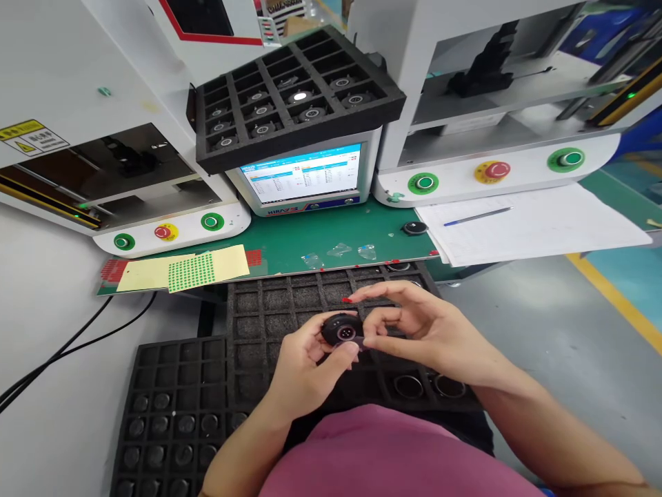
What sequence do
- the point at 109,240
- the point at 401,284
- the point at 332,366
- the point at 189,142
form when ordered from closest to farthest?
the point at 332,366 → the point at 401,284 → the point at 189,142 → the point at 109,240

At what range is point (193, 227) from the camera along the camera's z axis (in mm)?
488

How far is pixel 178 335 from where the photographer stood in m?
0.758

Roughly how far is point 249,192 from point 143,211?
1.042ft

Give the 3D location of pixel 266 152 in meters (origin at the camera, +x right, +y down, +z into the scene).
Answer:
(-0.101, -0.199, 0.332)

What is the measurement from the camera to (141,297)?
2.141 ft

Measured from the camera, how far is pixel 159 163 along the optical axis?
18.14 inches

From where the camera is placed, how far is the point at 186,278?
0.473 meters

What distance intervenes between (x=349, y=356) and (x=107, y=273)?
27.42 inches

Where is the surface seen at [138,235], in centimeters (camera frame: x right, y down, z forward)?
(-49.6, -4.5, 48.1)

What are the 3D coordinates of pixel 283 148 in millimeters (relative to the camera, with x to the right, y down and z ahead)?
(-73, -203, 330)

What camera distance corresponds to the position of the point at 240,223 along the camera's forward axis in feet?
1.683

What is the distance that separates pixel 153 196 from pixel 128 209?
0.272 feet

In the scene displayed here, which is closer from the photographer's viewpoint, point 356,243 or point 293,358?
point 293,358

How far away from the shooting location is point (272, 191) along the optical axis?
18.20 inches

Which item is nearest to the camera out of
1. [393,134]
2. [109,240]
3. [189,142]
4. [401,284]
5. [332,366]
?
[332,366]

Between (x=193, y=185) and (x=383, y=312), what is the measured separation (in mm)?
580

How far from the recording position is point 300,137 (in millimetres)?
320

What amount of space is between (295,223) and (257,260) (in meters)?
0.155

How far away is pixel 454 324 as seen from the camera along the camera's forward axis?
0.201 m

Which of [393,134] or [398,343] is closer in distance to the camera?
[398,343]

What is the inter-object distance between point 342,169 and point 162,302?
32.82 inches

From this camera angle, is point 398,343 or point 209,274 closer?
point 398,343
